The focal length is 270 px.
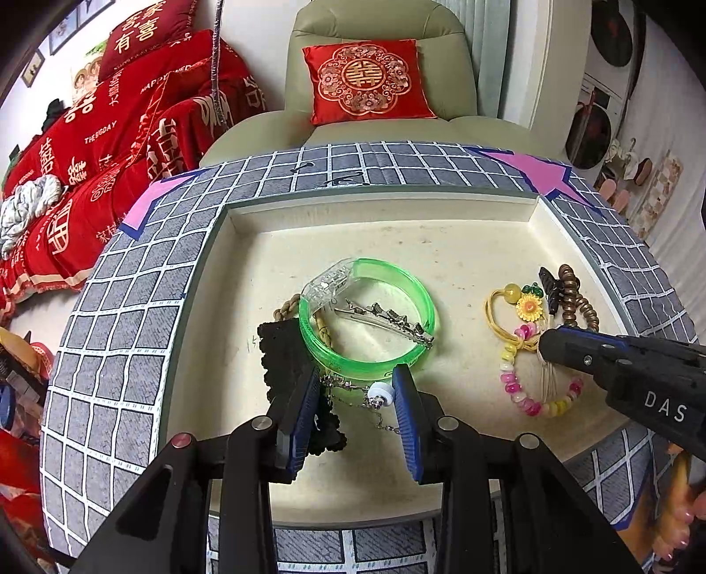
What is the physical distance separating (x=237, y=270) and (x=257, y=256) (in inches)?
0.81

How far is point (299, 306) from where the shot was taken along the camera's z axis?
150 millimetres

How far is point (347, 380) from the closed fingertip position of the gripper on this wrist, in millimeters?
11

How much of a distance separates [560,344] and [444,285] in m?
0.089

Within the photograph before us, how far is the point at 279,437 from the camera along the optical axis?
0.240ft

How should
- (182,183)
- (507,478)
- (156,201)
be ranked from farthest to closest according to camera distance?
(182,183) → (156,201) → (507,478)

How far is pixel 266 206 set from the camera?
0.203 m

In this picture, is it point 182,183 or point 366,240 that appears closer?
point 366,240

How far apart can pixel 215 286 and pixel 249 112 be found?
1.322 meters

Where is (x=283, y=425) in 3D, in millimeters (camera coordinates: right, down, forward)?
(-23, 39, 77)

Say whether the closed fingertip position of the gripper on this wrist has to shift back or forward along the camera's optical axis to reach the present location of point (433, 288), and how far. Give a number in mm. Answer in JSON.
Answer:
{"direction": "forward", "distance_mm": 50}

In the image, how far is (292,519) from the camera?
100 millimetres

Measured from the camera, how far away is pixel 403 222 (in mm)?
223

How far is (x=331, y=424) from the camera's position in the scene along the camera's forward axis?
11.3 centimetres

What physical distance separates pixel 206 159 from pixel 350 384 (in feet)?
2.145

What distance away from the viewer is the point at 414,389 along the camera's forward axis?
9.9 centimetres

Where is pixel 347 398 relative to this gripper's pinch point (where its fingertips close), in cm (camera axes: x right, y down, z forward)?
(-0.4, 1.6, 0.6)

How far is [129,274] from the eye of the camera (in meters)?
0.205

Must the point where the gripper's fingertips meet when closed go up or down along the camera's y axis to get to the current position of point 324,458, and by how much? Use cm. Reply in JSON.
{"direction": "down", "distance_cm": 4.3}

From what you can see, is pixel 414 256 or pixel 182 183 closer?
pixel 414 256

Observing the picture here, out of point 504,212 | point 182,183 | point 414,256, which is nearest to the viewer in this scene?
point 414,256

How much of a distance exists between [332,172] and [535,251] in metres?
0.231

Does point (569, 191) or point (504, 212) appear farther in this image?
point (569, 191)

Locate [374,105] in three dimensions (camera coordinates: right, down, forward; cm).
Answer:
(5.8, -62.9, 70.7)

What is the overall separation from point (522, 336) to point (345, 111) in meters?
0.860

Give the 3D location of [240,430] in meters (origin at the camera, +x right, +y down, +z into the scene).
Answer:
(-0.036, 0.040, 0.072)

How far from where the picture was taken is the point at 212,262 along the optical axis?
17.1cm
